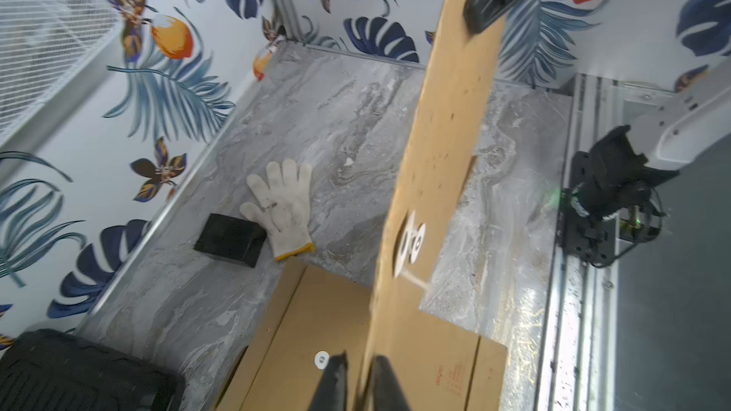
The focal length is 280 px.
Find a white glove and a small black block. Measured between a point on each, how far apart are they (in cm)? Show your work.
White glove: at (286, 210), depth ~ 54.9 cm
Small black block: at (230, 239), depth ~ 50.0 cm
Offset across the image ~ 9.9 cm
Depth offset = 54.9 - 50.0 = 4.9 cm
Distance = sqrt(offset across the image**2 + depth offset**2) = sqrt(9.9**2 + 4.9**2) = 11.0 cm
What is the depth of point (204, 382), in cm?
44.4
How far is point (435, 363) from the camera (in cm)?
42.3
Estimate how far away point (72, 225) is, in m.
0.47
